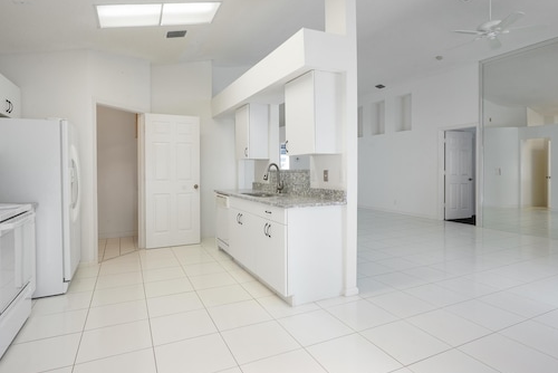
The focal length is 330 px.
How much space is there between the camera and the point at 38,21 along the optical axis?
327 centimetres

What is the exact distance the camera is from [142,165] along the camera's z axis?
16.2 ft

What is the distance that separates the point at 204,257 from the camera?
4.47 metres

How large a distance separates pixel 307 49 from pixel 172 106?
3253 millimetres

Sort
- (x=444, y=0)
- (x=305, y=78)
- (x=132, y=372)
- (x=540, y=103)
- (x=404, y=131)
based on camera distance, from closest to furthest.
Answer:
(x=132, y=372), (x=305, y=78), (x=444, y=0), (x=540, y=103), (x=404, y=131)

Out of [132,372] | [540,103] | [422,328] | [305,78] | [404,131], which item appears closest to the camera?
[132,372]

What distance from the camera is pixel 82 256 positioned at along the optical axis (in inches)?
167

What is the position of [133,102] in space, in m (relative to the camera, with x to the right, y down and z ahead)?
(-2.13, -1.24, 4.83)

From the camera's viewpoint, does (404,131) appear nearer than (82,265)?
No

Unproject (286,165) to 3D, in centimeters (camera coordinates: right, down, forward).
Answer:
(11, -30, 467)

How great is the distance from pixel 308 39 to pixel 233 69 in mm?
3568

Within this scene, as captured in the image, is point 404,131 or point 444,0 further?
point 404,131

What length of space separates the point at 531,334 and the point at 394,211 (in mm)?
6148

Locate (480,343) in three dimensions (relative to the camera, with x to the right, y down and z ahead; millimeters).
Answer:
(1338, 1037, 2213)

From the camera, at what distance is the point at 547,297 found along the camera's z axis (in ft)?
9.73

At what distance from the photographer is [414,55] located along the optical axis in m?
6.06

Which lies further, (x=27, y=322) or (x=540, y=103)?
(x=540, y=103)

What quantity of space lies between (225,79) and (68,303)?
4328mm

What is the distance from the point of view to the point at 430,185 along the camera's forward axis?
7.35 meters

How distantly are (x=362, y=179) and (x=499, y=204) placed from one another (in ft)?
11.9

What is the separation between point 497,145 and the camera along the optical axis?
20.4 ft

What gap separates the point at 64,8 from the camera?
3.10m

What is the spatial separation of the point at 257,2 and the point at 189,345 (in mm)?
3357
